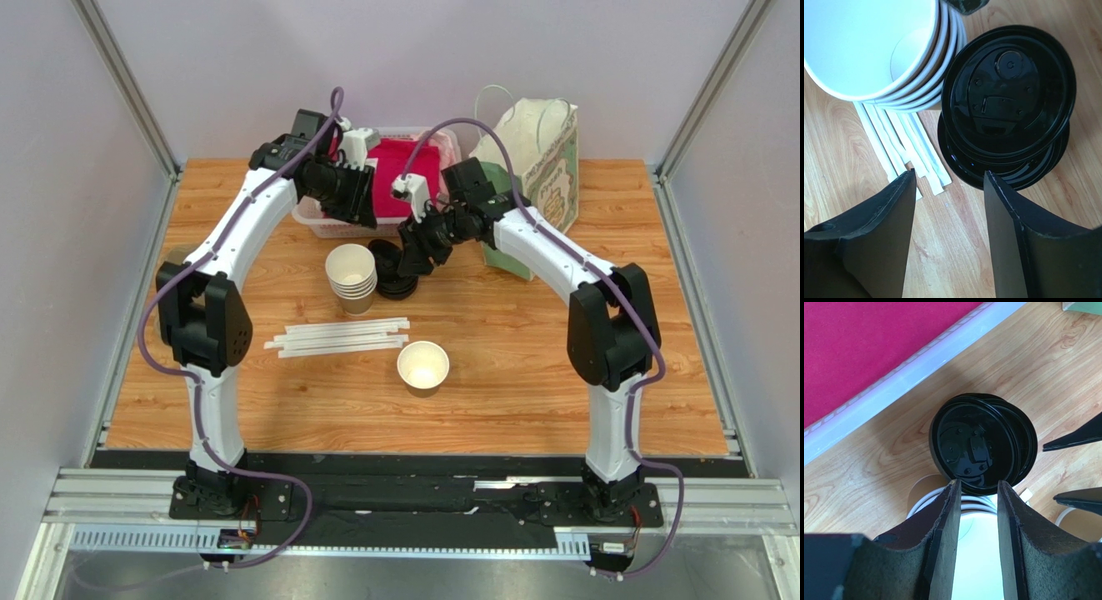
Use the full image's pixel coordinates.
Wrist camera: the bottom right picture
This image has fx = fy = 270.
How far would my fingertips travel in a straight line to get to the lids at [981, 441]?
My estimate: 109mm.
